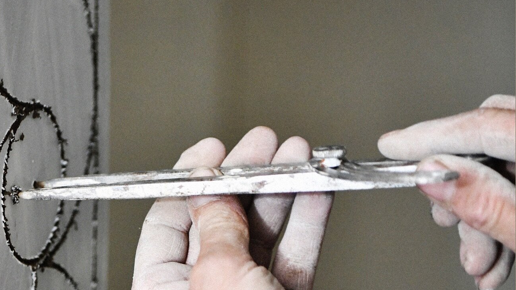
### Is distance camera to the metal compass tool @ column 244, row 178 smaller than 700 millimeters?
yep

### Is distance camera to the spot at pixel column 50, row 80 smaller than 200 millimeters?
nope

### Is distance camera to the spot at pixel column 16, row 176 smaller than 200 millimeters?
nope

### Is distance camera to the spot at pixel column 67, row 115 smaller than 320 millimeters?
nope

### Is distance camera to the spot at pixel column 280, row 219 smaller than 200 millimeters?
nope

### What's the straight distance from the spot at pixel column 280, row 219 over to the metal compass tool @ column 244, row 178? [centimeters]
The real-world distance between the spot at pixel column 280, row 219 and the metal compass tool @ column 244, row 178 is approximately 8.7 centimeters.

